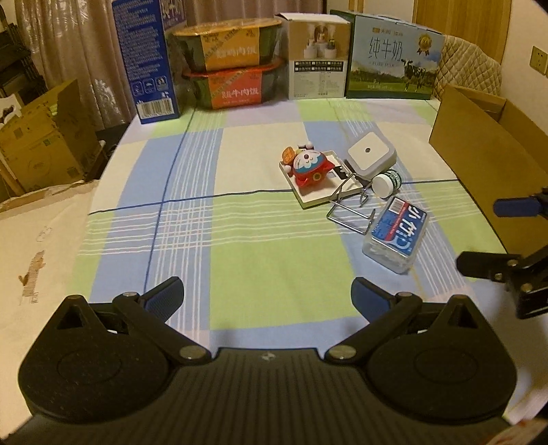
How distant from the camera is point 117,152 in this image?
408 millimetres

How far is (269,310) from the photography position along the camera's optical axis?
22.7 cm

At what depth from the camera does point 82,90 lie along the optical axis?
113.8 centimetres

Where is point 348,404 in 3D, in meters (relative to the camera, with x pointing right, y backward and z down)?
(0.017, -0.041, 0.040)

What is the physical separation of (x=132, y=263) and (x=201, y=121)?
12.11 inches

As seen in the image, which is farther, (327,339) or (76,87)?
(76,87)

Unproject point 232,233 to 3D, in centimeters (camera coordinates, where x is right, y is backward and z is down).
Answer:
(-4.1, -28.7, 1.8)

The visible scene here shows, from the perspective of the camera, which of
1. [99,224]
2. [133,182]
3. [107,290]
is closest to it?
[107,290]

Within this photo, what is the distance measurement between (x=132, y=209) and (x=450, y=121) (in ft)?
1.691

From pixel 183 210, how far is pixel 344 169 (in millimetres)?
227

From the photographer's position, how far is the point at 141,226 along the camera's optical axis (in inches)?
11.69

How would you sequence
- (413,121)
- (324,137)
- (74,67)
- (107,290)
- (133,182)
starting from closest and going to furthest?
(107,290)
(133,182)
(324,137)
(413,121)
(74,67)

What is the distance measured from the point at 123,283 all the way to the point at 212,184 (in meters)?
0.174

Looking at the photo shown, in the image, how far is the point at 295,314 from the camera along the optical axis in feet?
0.732

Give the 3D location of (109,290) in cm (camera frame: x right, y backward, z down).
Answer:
(-17.7, -23.8, 8.1)

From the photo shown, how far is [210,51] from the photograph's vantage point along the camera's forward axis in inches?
14.67

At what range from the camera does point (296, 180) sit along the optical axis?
0.331 metres

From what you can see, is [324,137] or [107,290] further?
[324,137]

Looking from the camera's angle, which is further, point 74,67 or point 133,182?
point 74,67

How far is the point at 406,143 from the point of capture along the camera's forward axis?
39.9 cm

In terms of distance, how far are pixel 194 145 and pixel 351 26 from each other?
0.393 meters

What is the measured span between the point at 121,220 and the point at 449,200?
18.47 inches

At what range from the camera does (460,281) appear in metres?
0.228
